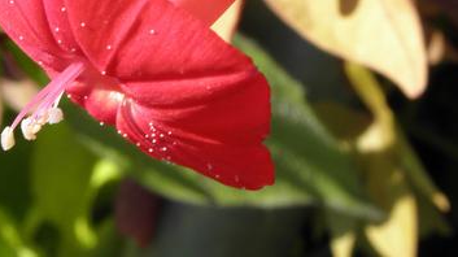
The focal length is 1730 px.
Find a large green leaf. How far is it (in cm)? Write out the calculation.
Pixel: (287, 147)
Endpoints: (84, 139), (352, 165)
Size in the image = √((352 - 84)² + (165 - 139)²) = 269 px
Real size ≈ 2.4 cm
Depth = focal length · real size / size in the image = 1730 · 2.4 / 269 = 15.4 cm
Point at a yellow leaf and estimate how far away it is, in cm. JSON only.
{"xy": [345, 4], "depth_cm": 14.4}
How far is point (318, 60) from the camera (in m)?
0.165
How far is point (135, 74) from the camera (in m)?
0.102
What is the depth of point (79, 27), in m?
0.103
